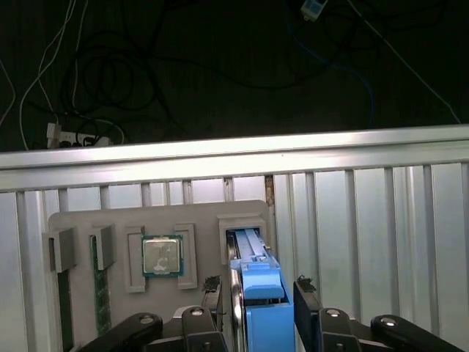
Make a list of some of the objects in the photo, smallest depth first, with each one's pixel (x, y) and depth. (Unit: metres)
- blue plastic device: [268, 301], 0.126 m
- silver CPU chip: [161, 255], 0.257 m
- white power strip: [55, 135], 1.052 m
- black cable: [111, 62], 1.078 m
- blue cable: [299, 42], 1.092 m
- black cable: [300, 82], 1.098 m
- black cable: [382, 22], 1.104 m

